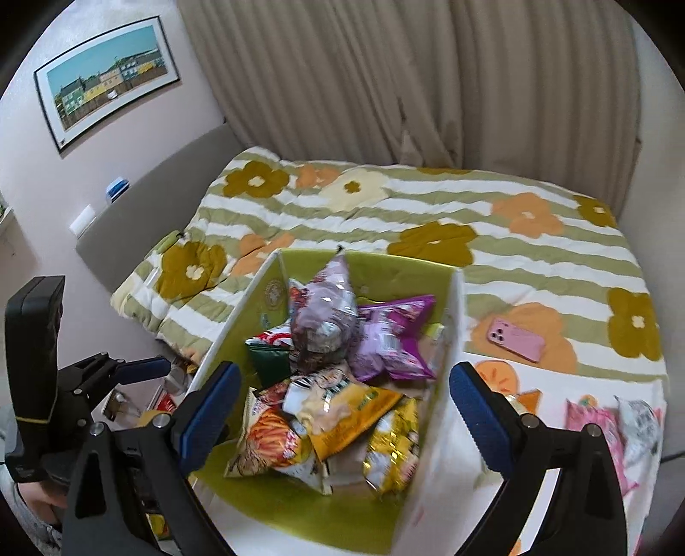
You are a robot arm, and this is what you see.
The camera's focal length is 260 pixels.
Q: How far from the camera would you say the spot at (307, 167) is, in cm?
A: 111.2
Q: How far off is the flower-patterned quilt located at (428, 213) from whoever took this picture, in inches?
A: 31.7
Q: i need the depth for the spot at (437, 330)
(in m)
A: 0.324
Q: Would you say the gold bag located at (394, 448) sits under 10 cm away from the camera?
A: Nope.
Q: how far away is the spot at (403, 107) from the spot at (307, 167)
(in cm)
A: 51.7
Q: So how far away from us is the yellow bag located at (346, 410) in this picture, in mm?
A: 223
